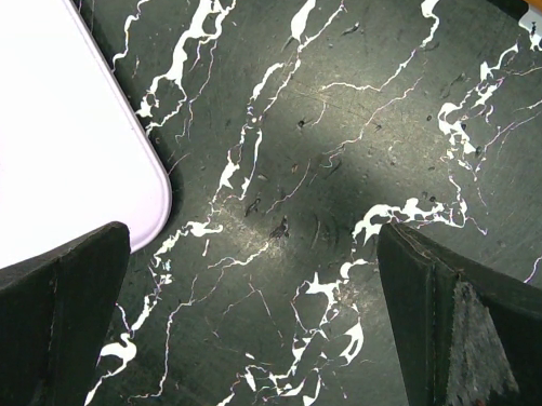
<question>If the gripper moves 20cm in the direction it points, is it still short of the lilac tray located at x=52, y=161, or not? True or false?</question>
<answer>False.</answer>
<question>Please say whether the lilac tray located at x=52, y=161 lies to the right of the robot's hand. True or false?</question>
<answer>False.</answer>
